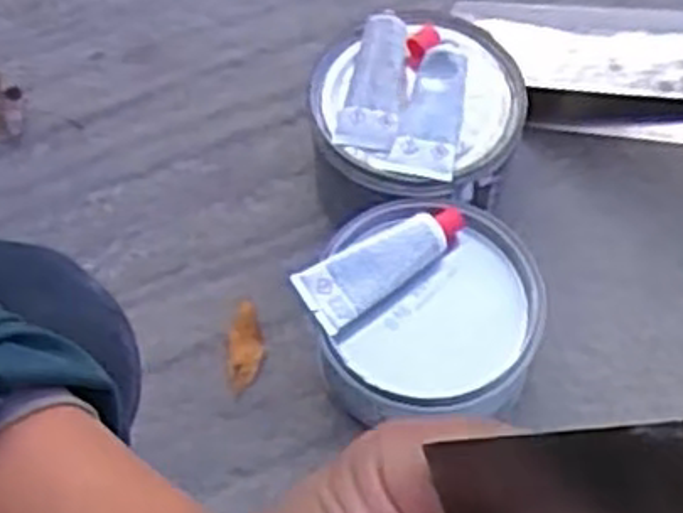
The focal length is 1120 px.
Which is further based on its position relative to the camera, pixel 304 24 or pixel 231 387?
pixel 304 24

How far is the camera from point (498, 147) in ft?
2.58

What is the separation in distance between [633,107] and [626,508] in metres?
0.66

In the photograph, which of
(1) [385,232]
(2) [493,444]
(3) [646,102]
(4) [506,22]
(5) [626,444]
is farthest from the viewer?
(4) [506,22]

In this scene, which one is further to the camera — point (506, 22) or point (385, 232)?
point (506, 22)

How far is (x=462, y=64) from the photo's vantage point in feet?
2.58

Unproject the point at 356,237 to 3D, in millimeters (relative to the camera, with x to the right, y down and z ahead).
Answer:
(11, -13, 780)

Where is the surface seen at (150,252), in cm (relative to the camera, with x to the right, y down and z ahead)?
(-14.8, -0.3, 86.9)

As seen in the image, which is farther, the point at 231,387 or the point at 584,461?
the point at 231,387

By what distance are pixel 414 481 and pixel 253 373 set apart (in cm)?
55.1

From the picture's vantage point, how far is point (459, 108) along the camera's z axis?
0.78 meters

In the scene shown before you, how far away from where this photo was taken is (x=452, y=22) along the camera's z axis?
848 mm

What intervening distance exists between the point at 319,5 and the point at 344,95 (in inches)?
7.30

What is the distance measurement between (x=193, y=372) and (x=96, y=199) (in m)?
0.17

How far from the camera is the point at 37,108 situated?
3.036 ft

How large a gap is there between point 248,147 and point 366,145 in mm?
151

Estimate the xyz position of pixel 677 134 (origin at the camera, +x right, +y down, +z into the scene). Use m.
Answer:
(0.245, -0.089, 0.822)

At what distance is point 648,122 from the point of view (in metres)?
0.83

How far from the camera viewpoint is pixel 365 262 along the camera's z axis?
74.2cm

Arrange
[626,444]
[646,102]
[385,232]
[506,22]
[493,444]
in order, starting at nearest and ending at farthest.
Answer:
[626,444]
[493,444]
[385,232]
[646,102]
[506,22]

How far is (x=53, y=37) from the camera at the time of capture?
3.159 ft

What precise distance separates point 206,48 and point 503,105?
0.28 metres

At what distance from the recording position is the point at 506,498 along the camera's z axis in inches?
9.76
